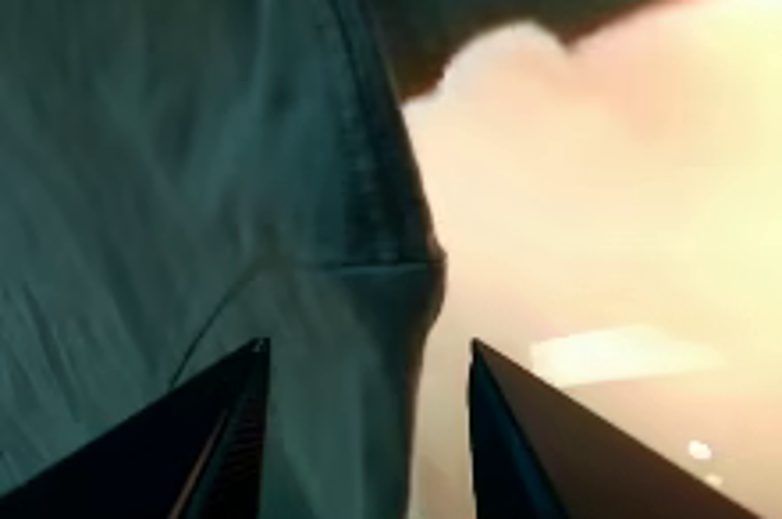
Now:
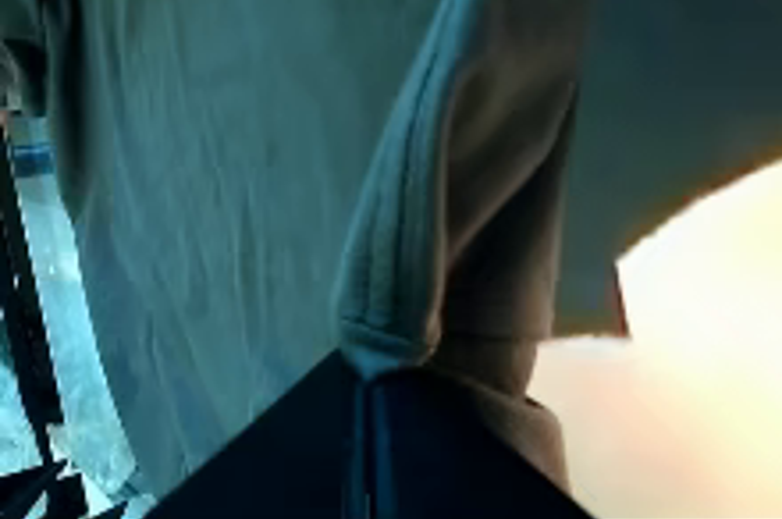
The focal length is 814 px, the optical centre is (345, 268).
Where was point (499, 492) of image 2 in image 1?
on the gripper
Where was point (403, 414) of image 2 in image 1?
on the gripper
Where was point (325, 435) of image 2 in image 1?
on the gripper
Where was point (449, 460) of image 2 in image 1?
on the gripper
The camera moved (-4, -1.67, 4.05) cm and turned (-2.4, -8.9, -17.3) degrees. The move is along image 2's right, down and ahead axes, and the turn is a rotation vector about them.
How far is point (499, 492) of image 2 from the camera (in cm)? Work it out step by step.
Same point in image 1: it moves with the camera, so can't triangulate
Estimated depth ≈ 10.4 cm
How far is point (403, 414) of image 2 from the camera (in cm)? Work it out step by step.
Same point in image 1: it moves with the camera, so can't triangulate
Estimated depth ≈ 12.9 cm
